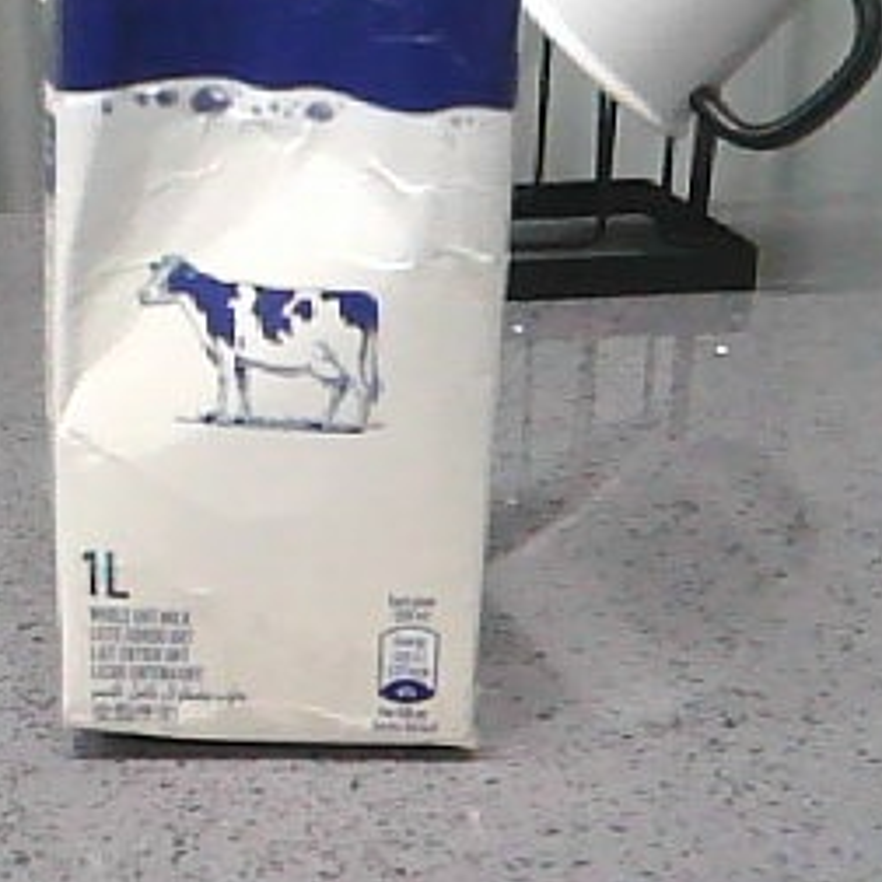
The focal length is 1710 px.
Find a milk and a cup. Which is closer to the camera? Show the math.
Milk: pixel (281, 85), depth ≈ 25.7 cm
Cup: pixel (656, 1), depth ≈ 52.2 cm
Compare the depths: 25.7 < 52.2
Closer: milk
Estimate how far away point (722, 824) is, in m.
0.282
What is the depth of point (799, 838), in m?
0.278
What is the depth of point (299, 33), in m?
0.253
